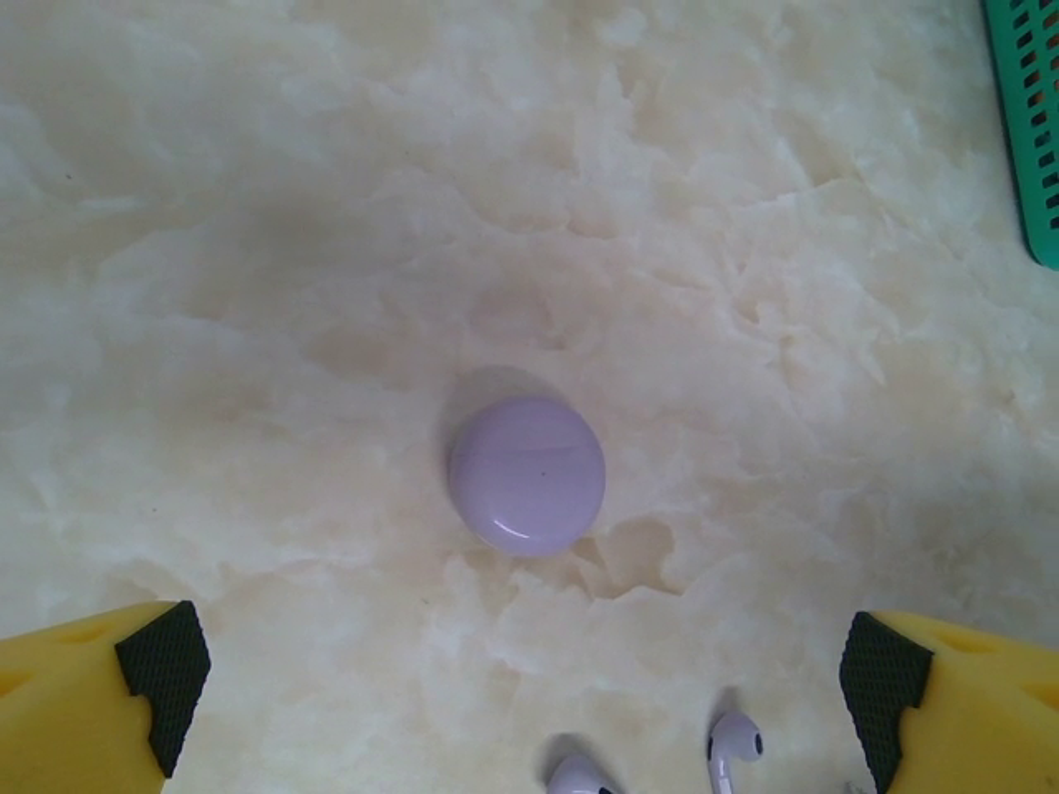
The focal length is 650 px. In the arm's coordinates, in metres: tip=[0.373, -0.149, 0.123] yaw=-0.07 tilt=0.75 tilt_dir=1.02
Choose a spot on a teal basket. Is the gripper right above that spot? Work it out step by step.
Teal basket: pixel (1023, 83)
Where the gripper would land: (376, 582)
Gap right in the image: about 0.303 m
Gap up in the image: about 0.237 m
Image right, in the arm's axes = (cos(yaw), sin(yaw)) = (cos(-0.07), sin(-0.07)) = (0.998, -0.070)
Image up, in the arm's axes = (-sin(yaw), cos(yaw)) = (0.070, 0.998)
Move = gap right * image right + gap up * image up = 0.303 * (0.998, -0.070) + 0.237 * (0.070, 0.998) = (0.319, 0.215) m
Goal = tip + move = (0.373, -0.149) + (0.319, 0.215) = (0.692, 0.066) m
Distance to move = sqrt(0.319^2 + 0.215^2) = 0.385 m
Lined up (within 0.02 m)? 0.385 >= 0.02, so no
